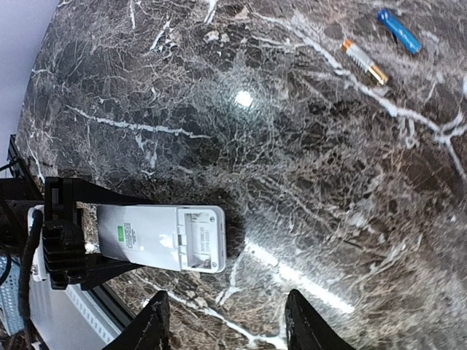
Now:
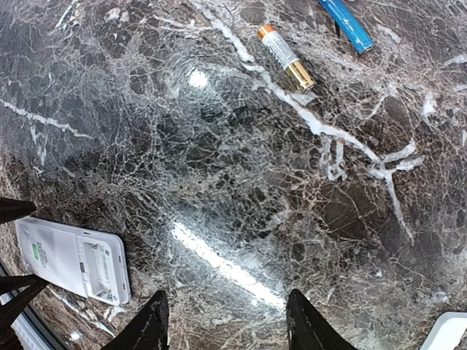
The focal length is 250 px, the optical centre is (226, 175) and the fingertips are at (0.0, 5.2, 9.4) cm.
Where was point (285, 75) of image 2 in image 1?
[366, 75]
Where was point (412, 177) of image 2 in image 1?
[464, 140]
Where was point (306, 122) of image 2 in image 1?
[385, 108]
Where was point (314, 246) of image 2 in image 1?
[404, 200]
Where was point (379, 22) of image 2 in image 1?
[422, 29]
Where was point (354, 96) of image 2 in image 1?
[415, 86]
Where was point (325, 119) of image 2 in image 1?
[398, 105]
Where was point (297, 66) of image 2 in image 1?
[374, 68]
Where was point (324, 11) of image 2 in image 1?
[383, 25]
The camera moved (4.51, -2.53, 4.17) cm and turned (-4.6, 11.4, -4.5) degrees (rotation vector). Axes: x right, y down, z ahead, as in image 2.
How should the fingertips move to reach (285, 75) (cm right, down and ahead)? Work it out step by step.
Same point in image 1: (366, 75)
Lens distortion: too large to triangulate
Estimated depth ≈ 12.6 cm
Right of the camera ≈ 3.2 cm
Down from the camera ≈ -5.5 cm
Offset = (right, down, depth) − fingertips = (3.2, -5.5, 12.6) − (0.0, 5.2, 9.4) = (3.2, -10.7, 3.2) cm
Would closing now pinch that exact spot? no
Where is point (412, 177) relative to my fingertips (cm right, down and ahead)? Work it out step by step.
Same point in image 1: (464, 140)
Lens distortion: too large to triangulate
Estimated depth ≈ 11.1 cm
Right of the camera ≈ 10.2 cm
Down from the camera ≈ 0.1 cm
Offset = (right, down, depth) − fingertips = (10.2, 0.1, 11.1) − (0.0, 5.2, 9.4) = (10.2, -5.1, 1.7) cm
Would closing now pinch that exact spot? no
